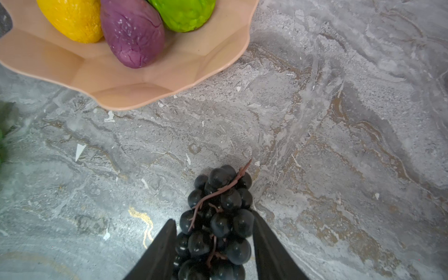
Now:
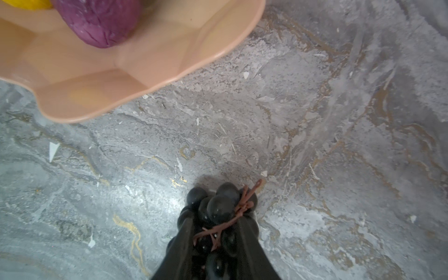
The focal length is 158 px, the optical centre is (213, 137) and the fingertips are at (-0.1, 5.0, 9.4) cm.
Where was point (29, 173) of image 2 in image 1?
[55, 172]
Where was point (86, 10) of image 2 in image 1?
[133, 42]
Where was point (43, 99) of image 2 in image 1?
[98, 97]
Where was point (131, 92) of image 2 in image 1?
[160, 94]
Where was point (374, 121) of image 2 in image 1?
[335, 120]
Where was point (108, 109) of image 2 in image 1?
[145, 104]
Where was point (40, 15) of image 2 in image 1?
[90, 47]
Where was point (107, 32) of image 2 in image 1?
[143, 56]
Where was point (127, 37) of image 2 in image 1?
[152, 62]
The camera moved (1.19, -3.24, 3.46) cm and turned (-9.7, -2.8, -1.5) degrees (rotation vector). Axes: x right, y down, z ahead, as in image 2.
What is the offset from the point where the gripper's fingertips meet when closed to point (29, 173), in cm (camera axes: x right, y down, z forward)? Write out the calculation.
In image 1: (55, 172)
Lens distortion: small
Without the rotation = (55, 172) rotated by (9.7, 2.8, 1.5) degrees = (72, 140)
Parallax in x = 72 - 29 = 43 px
Pixels from centre = 72 - 213 = -141 px
Depth = (focal length * move right - pixels from centre * move ahead) / parallax = (158 * 1.19 - (-141) * 3.46) / 43 = (188.02 - (-487.86)) / 43 = 675.88 / 43 = 15.7 cm
Right of the camera = (x - centre x) * depth / focal length = (29 - 213) * 15.7 / 158 = -18.3 cm
Down from the camera = (y - centre y) * depth / focal length = (173 - 137) * 15.7 / 158 = 3.6 cm
Offset = (right, down, depth) - fingertips = (-18.3, 3.6, 15.7) - (-0.1, 5.0, 9.4) = (-18.2, -1.4, 6.3) cm
Would the fingertips close on that exact spot? no
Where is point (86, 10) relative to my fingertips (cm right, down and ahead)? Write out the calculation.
In image 1: (133, 42)
Lens distortion: small
Without the rotation = (133, 42) rotated by (9.7, 2.8, 1.5) degrees = (136, 2)
Parallax in x = 136 - 86 = 50 px
Pixels from centre = 136 - 213 = -77 px
Depth = (focal length * move right - pixels from centre * move ahead) / parallax = (158 * 1.19 - (-77) * 3.46) / 50 = (188.02 - (-266.42)) / 50 = 454.44 / 50 = 9.1 cm
Right of the camera ~ -7.3 cm
Down from the camera ~ -6.9 cm
Offset = (right, down, depth) - fingertips = (-7.3, -6.9, 9.1) - (-0.1, 5.0, 9.4) = (-7.2, -11.9, -0.3) cm
Would the fingertips close on that exact spot? no
